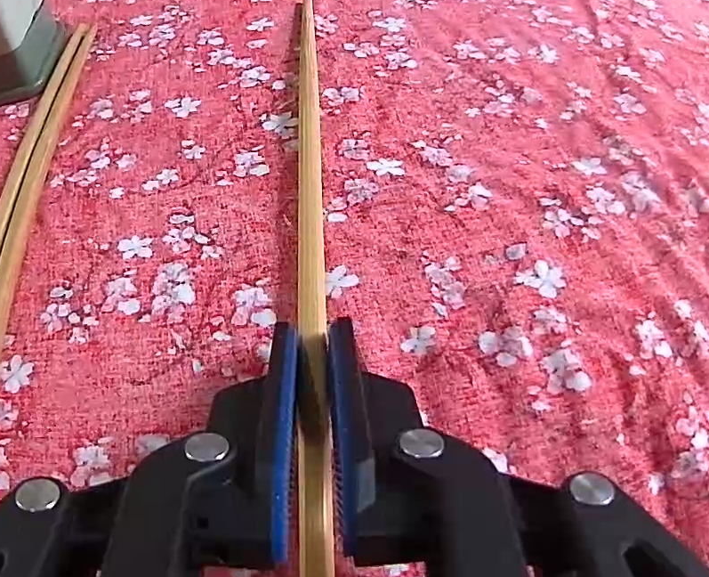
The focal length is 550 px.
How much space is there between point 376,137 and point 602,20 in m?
0.138

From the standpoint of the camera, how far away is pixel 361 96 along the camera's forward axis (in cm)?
18.3

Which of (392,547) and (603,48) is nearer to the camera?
(392,547)

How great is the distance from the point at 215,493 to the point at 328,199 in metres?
0.103

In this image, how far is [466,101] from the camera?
0.599 ft

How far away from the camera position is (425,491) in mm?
73

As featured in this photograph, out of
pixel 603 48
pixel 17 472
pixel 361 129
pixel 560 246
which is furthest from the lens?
pixel 603 48

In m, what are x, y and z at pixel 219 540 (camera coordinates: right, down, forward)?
(-0.017, 0.034, 0.066)

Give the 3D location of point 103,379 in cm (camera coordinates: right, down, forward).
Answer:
(-6.2, 2.5, 12.8)

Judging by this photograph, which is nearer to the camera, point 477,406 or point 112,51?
point 477,406

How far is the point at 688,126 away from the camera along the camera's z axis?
176 millimetres

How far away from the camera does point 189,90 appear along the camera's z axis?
0.187m

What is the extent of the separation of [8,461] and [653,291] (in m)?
0.176

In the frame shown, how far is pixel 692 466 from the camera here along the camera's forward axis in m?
0.112

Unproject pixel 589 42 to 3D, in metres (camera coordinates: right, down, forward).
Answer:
(0.104, -0.102, 0.205)

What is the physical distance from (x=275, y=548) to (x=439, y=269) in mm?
93

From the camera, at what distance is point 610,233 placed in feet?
0.491

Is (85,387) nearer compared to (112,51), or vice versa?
(85,387)

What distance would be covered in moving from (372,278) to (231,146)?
0.220 feet

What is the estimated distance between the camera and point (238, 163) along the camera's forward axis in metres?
0.167

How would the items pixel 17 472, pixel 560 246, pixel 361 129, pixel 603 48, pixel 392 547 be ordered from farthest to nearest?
pixel 603 48
pixel 361 129
pixel 560 246
pixel 17 472
pixel 392 547

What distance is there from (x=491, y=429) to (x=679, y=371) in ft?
0.178

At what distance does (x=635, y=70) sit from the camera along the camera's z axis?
195 mm
